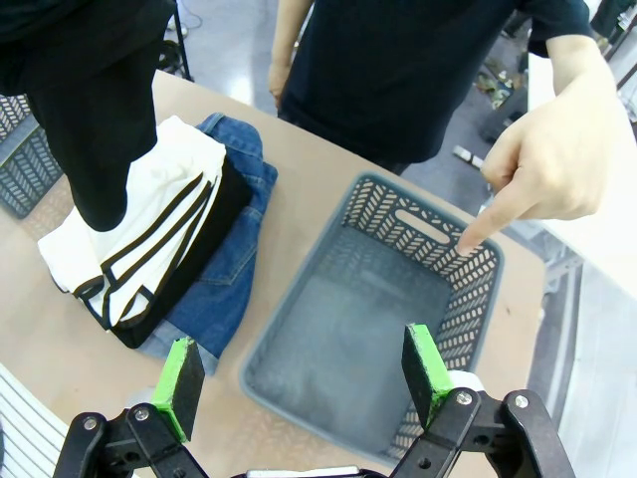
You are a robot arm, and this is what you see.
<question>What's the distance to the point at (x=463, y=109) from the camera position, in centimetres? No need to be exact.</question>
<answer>214 cm</answer>
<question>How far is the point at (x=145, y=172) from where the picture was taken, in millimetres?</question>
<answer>409 mm</answer>
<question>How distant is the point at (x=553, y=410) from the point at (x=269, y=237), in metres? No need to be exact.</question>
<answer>1.68 m</answer>
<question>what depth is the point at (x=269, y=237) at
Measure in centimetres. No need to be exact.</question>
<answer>52 cm</answer>
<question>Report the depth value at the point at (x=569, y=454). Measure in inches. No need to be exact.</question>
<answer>44 in</answer>
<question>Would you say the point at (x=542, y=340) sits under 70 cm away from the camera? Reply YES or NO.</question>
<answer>NO</answer>
